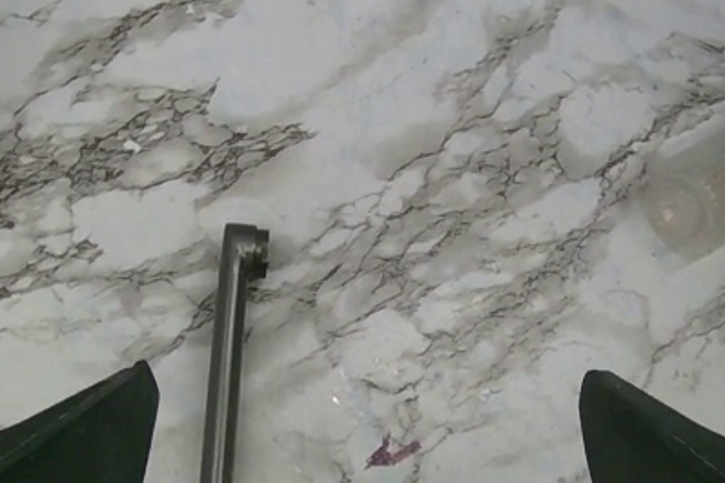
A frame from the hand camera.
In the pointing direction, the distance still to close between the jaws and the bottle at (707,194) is 19.5 cm.
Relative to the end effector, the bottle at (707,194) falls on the right.
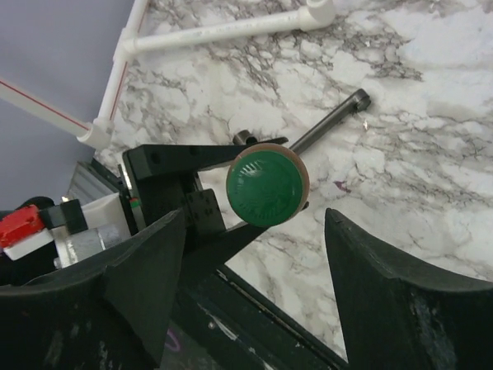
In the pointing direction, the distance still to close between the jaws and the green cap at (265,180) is 2.4 cm.
